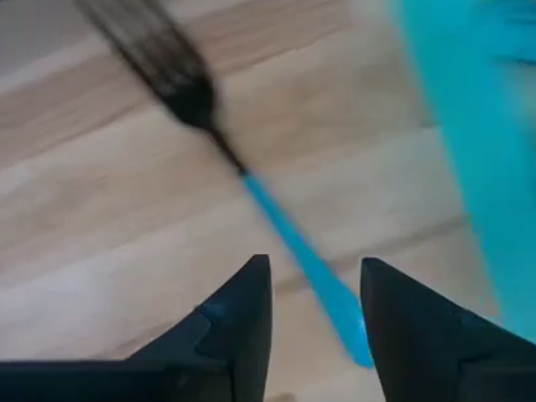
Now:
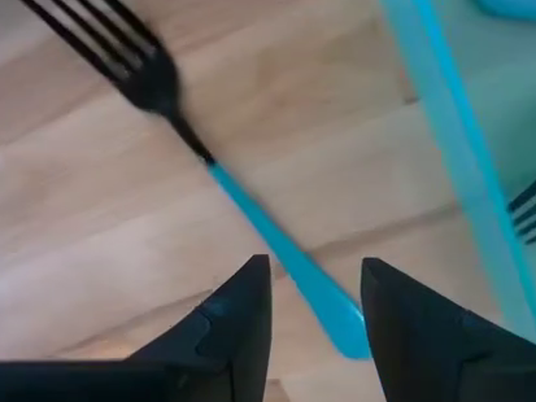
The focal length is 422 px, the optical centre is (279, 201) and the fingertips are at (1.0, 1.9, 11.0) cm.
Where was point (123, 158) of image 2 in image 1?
[158, 169]
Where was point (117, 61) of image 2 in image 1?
[163, 78]
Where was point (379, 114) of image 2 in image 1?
[399, 135]
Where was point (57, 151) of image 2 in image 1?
[91, 161]
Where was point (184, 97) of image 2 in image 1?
[221, 113]
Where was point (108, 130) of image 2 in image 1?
[145, 142]
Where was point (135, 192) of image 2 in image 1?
[167, 202]
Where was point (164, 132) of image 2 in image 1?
[201, 145]
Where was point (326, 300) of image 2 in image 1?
[344, 311]
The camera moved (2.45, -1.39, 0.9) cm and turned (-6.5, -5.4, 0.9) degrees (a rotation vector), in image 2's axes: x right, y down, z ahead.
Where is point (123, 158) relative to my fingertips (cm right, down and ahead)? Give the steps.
Match in image 1: (158, 169)
Lens distortion: small
Corrected for the turn = (158, 169) rotated by (6.5, 5.4, -0.9) degrees = (198, 123)
Parallax in x = 198 - 123 = 75 px
Pixels from centre = 198 - 279 = -81 px
Depth = (focal length * move right - pixels from centre * move ahead) / parallax = (422 * 2.45 - (-81) * 0.9) / 75 = (1033.9 - (-72.9)) / 75 = 1106.8 / 75 = 14.8 cm
Right of the camera = (x - centre x) * depth / focal length = (123 - 279) * 14.8 / 422 = -5.5 cm
Down from the camera = (y - centre y) * depth / focal length = (158 - 201) * 14.8 / 422 = -1.5 cm
From the fingertips = (right, down, depth) - fingertips = (-5.5, -1.5, 14.8) - (1.0, 1.9, 11.0) = (-6.5, -3.4, 3.8) cm
Is that point where the fingertips would close? no
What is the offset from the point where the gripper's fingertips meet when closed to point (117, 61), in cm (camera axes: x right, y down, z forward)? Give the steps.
Match in image 1: (163, 78)
Lens distortion: small
Corrected for the turn = (163, 78) rotated by (6.5, 5.4, -0.9) degrees = (199, 29)
Parallax in x = 199 - 117 = 82 px
Pixels from centre = 199 - 279 = -80 px
Depth = (focal length * move right - pixels from centre * move ahead) / parallax = (422 * 2.45 - (-80) * 0.9) / 82 = (1033.9 - (-72)) / 82 = 1105.9 / 82 = 13.5 cm
Right of the camera = (x - centre x) * depth / focal length = (117 - 279) * 13.5 / 422 = -5.2 cm
Down from the camera = (y - centre y) * depth / focal length = (61 - 201) * 13.5 / 422 = -4.5 cm
From the fingertips = (right, down, depth) - fingertips = (-5.2, -4.5, 13.5) - (1.0, 1.9, 11.0) = (-6.2, -6.4, 2.5) cm
Is that point where the fingertips would close? no
